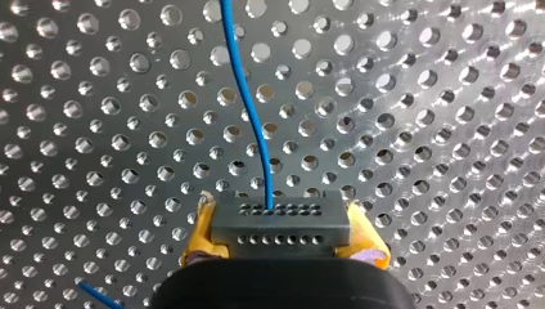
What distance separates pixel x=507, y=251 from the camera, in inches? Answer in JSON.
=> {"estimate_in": 9.2}
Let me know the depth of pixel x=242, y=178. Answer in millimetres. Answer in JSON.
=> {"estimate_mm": 216}
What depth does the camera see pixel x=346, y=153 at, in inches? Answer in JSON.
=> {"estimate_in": 8.4}
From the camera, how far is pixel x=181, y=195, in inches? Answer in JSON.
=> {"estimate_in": 8.7}
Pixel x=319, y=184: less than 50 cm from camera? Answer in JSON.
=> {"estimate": true}
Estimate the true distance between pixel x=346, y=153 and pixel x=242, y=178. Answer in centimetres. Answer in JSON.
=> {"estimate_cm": 6.0}
